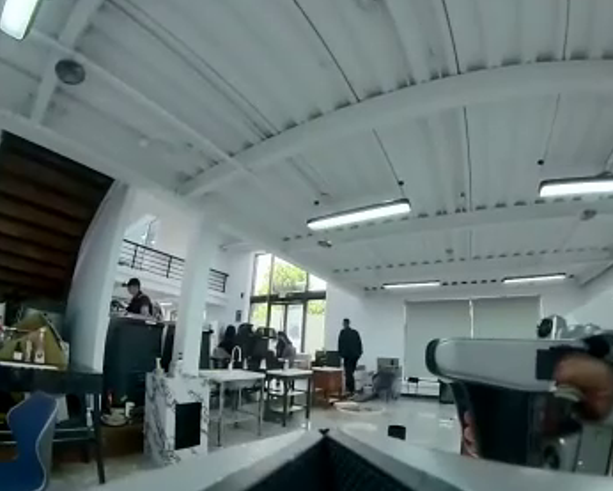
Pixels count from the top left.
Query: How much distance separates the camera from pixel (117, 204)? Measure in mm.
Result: About 2665 mm.
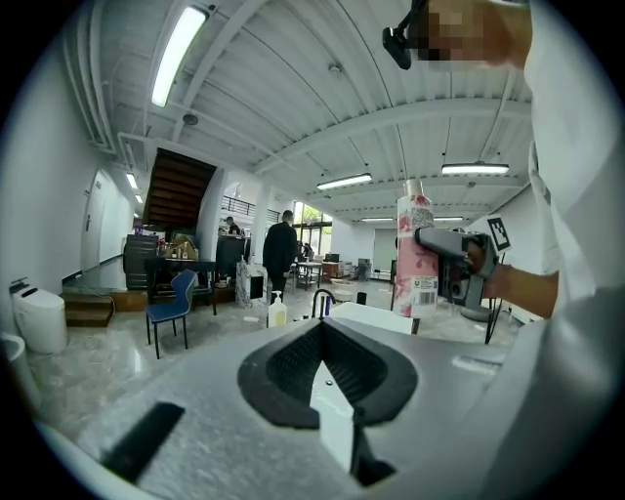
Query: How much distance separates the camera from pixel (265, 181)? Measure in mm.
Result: About 3116 mm.
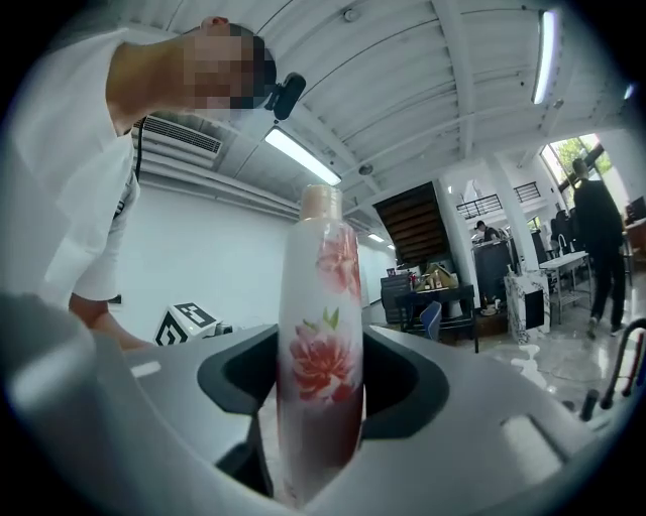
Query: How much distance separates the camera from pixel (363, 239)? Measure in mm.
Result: About 5186 mm.
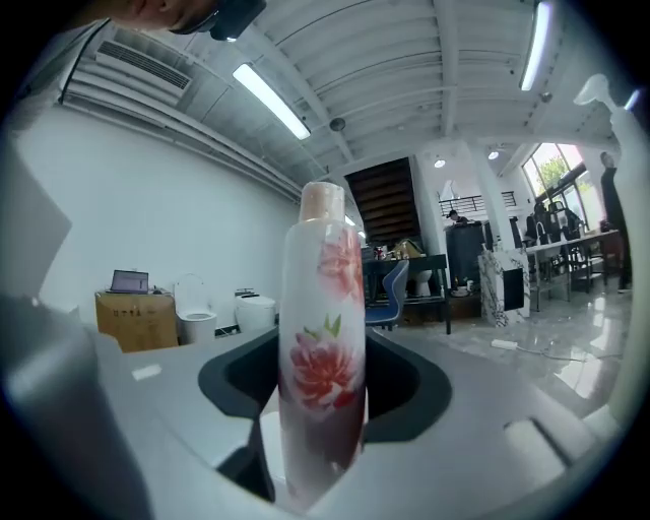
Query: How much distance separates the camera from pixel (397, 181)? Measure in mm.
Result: About 2854 mm.
